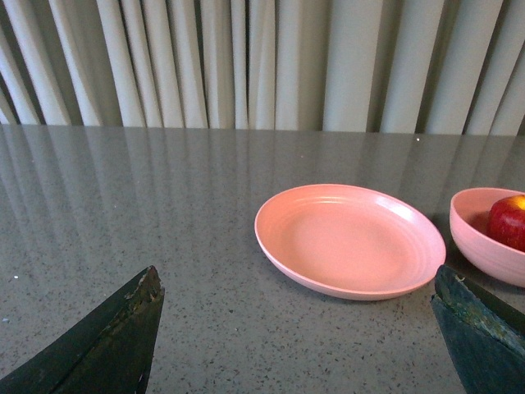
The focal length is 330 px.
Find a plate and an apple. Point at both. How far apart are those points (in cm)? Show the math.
Plate: at (349, 240), depth ≈ 36.6 cm
Apple: at (509, 222), depth ≈ 31.4 cm
Offset across the image ≈ 14.4 cm
Depth offset = 36.6 − 31.4 = 5.2 cm
Distance = √(offset across the image² + depth offset²) = √(14.4² + 5.2²) = 15.3 cm
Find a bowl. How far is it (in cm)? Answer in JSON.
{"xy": [480, 247], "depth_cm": 28.9}
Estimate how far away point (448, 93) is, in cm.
68.1
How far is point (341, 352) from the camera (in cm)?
24.6
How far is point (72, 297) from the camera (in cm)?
28.9
